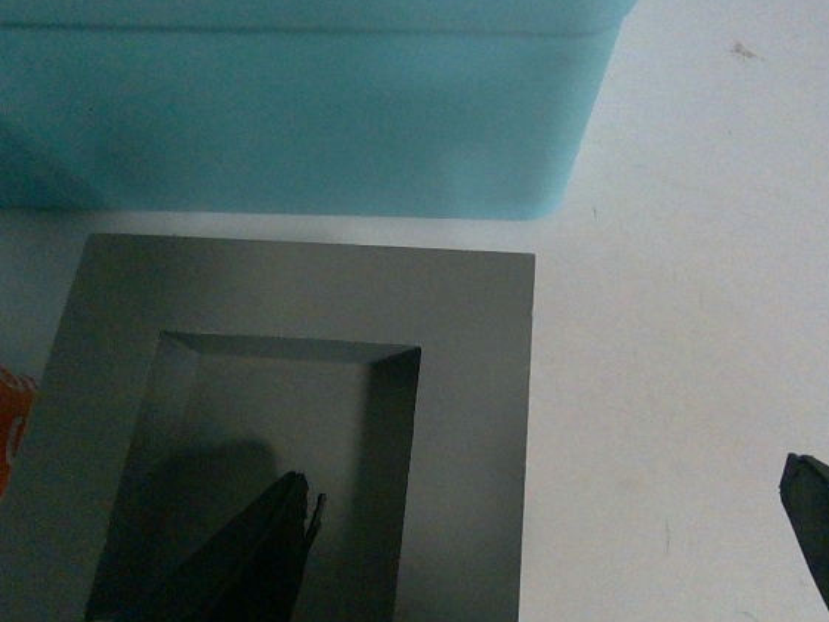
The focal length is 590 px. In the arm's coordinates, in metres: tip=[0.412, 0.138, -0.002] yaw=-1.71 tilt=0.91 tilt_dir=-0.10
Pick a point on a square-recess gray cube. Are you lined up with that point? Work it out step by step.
Square-recess gray cube: at (460, 430)
Spot straight below the gripper: (519, 482)
Error right in the picture ≈ -0.011 m
Error up in the picture ≈ 0.009 m
Picture right, in the arm's axes = (cos(yaw), sin(yaw)) = (cos(-1.71), sin(-1.71)) = (-0.139, -0.990)
Picture up, in the arm's axes = (-sin(yaw), cos(yaw)) = (0.990, -0.139)
Move = error right · picture right + error up · picture up = -0.011 · (-0.139, -0.990) + 0.009 · (0.990, -0.139) = (0.010, 0.010) m
Goal = tip + move = (0.412, 0.138) + (0.010, 0.010) = (0.422, 0.148) m
Length of the move = √(0.010² + 0.010²) = 0.014 m
Lined up (within 0.02 m)? 0.014 < 0.02, so yes
